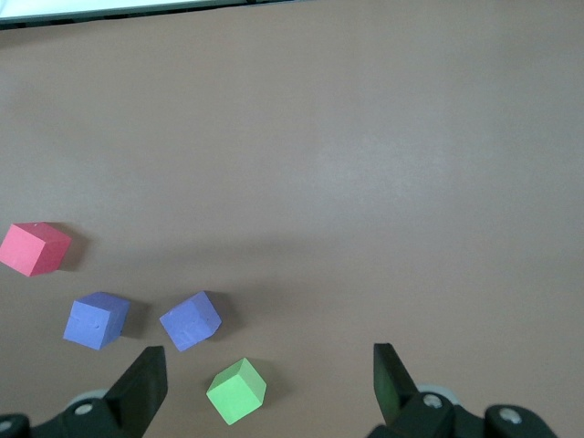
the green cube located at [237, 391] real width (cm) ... 7.9
